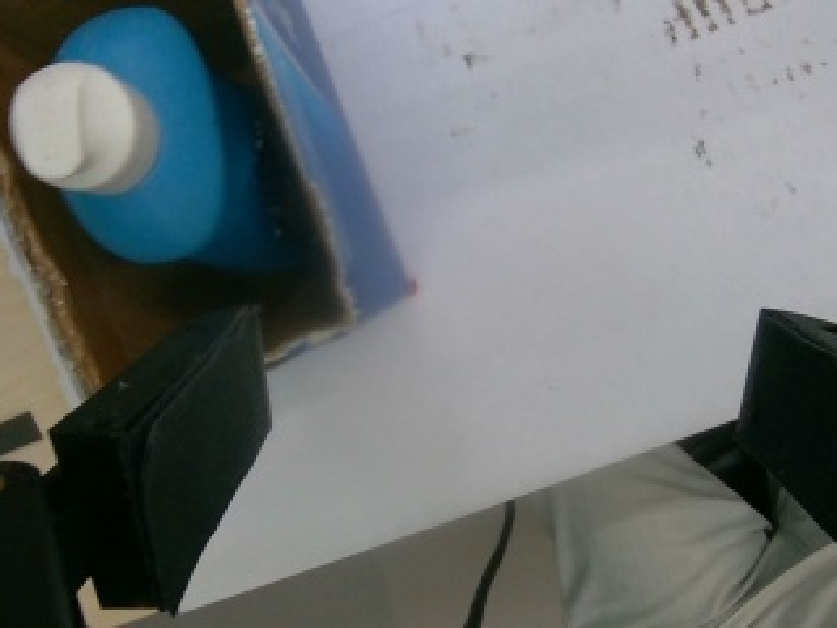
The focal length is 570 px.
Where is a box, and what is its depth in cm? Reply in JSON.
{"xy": [119, 304], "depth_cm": 21.0}
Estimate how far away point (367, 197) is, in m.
0.327
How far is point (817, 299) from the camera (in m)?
0.340
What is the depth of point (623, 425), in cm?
35.1
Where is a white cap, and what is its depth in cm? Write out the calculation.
Position in the image: (82, 124)
Opposite edges: (85, 64), (85, 189)
Size in pixels = 189 − 64 = 125 px
True size ≈ 3.1 cm
Depth = focal length × true size / size in pixels = 570 × 3.1 / 125 = 14.1 cm
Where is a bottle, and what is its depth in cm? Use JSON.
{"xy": [134, 126], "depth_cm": 14.7}
